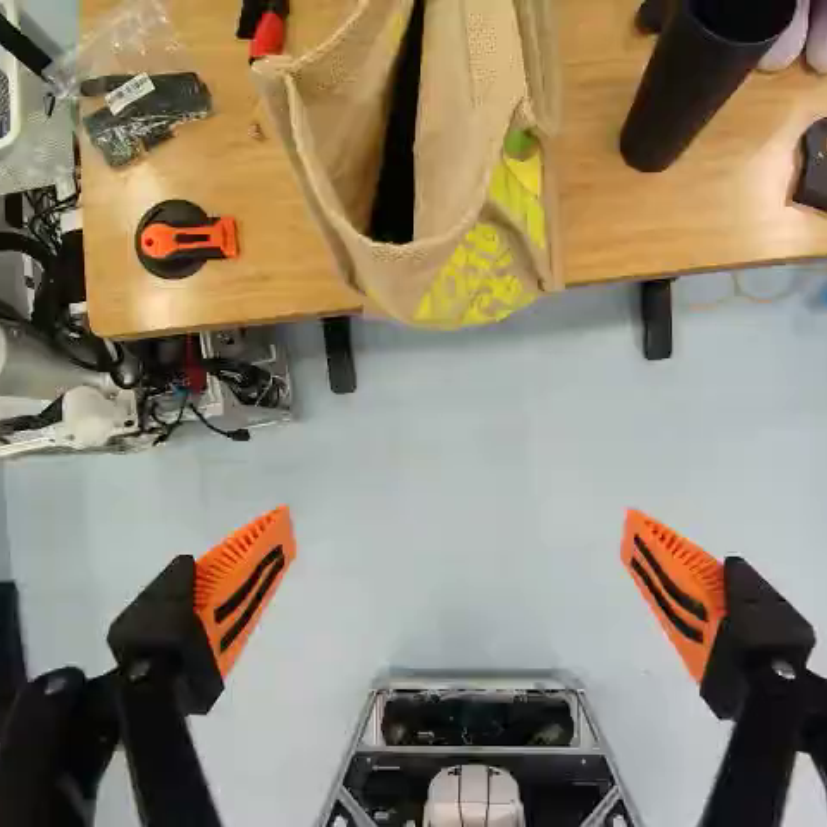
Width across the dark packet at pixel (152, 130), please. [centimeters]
It measures about 8.3 cm.
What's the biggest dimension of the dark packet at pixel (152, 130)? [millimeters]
Roughly 145 mm at its longest.
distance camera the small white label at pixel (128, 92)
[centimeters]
It's about 44.7 cm away.
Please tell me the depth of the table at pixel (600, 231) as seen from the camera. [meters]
0.445 m, roughly.
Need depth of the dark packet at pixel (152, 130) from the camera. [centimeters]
45.0 cm.
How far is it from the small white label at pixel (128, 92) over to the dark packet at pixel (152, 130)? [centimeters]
About 5.1 cm.
